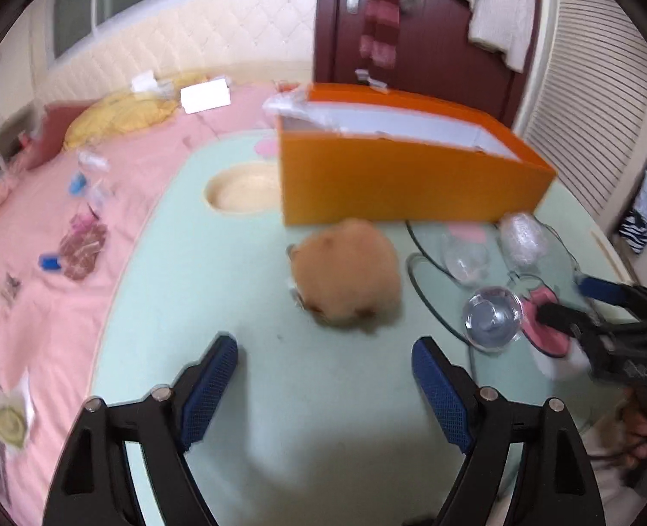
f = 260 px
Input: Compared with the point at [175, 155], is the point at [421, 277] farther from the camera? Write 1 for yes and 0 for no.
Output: 0
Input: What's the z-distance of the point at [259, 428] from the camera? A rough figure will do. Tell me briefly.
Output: Around 0.10 metres.
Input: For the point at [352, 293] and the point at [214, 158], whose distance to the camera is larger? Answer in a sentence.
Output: The point at [214, 158] is further.
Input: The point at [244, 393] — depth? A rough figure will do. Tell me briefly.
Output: Approximately 0.11 metres.
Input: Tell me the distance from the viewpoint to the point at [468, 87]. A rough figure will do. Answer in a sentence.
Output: The depth is 0.70 metres.
